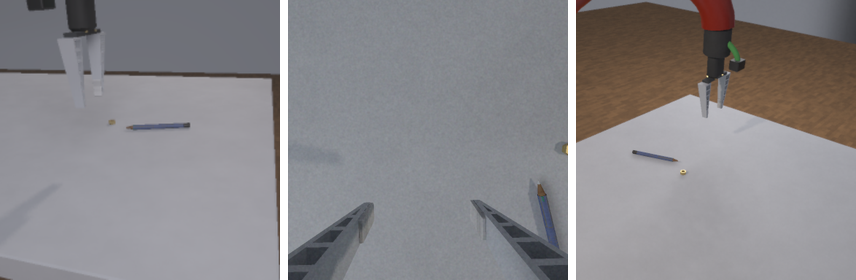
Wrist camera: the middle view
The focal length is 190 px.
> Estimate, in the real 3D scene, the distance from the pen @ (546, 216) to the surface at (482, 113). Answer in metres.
Around 0.138 m.
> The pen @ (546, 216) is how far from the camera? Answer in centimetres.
Around 22.2 cm.
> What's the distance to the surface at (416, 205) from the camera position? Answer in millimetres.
Around 225 mm.
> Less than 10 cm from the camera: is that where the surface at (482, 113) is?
No.
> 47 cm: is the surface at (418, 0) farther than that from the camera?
No.
